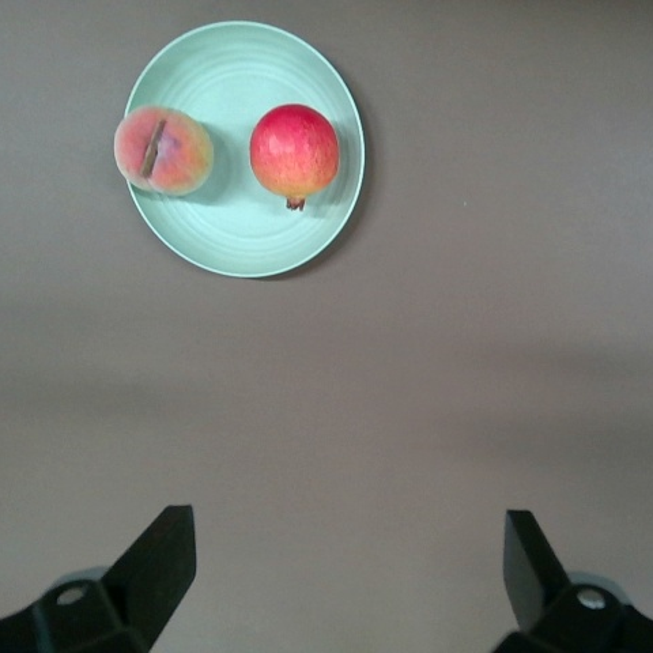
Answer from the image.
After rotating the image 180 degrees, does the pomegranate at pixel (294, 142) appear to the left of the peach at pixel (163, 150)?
Yes.

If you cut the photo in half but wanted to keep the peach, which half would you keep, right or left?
Left.

